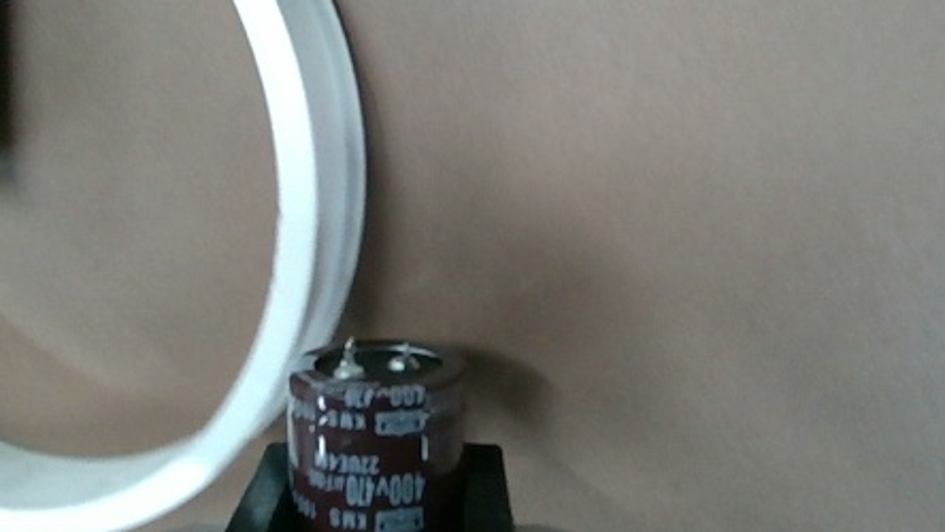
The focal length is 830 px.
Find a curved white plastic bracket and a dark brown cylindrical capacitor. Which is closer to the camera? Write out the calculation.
Curved white plastic bracket: at (303, 201), depth ~ 14.8 cm
Dark brown cylindrical capacitor: at (373, 496), depth ~ 12.5 cm
Depths: 12.5 < 14.8
Closer: dark brown cylindrical capacitor
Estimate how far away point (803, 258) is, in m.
0.145
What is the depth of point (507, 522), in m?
0.130
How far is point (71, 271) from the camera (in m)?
0.190
